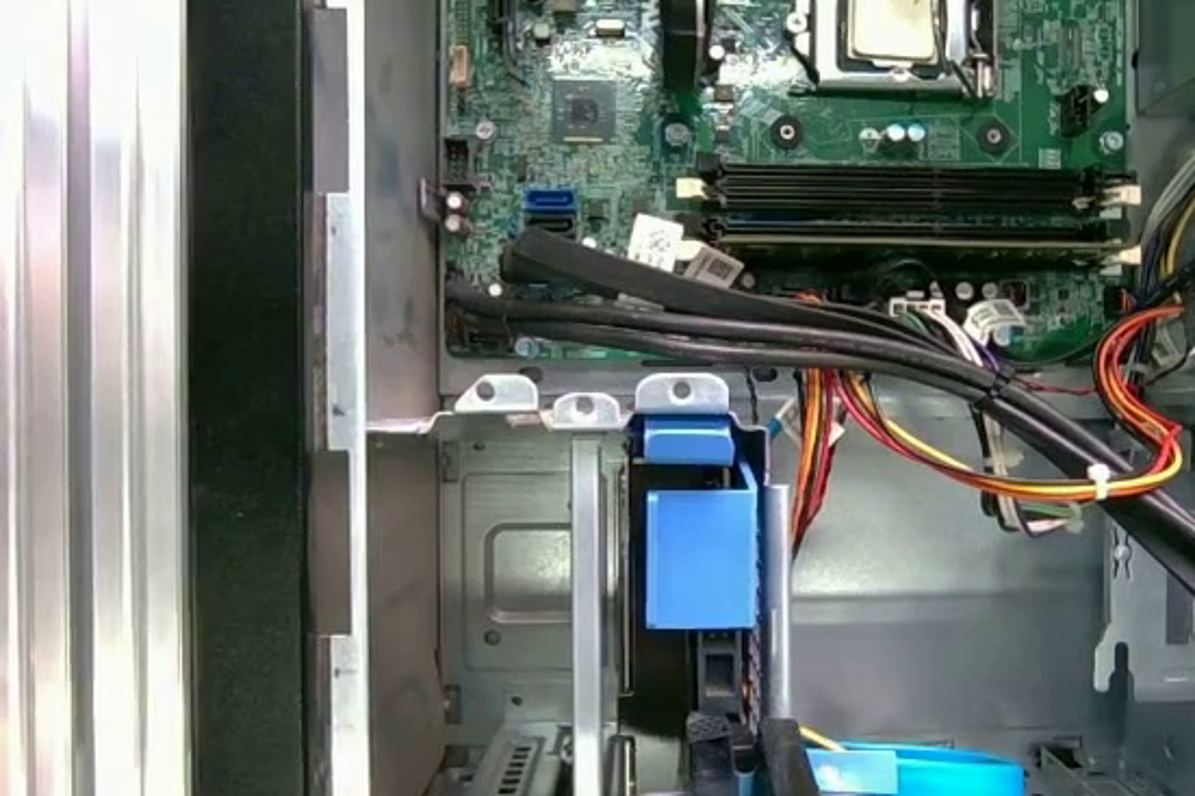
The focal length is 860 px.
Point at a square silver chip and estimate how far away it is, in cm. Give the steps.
Position in the image: (894, 11)
Edge pixels: (849, 17), (940, 21)
Size in the image = sqrt((940 - 849)^2 + (21 - 17)^2) = 91 px
Real size: about 3.2 cm
Depth = focal length * real size / size in the image = 860 * 3.2 / 91 = 30.2 cm
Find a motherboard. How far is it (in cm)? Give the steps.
Position in the image: (859, 83)
Edge pixels: (445, 118), (1124, 118)
Size in the image = 1124 - 445 = 679 px
Real size: about 24.5 cm
Depth = focal length * real size / size in the image = 860 * 24.5 / 679 = 31.0 cm
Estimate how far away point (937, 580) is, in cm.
32.5
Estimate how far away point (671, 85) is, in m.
0.276
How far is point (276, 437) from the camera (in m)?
0.141
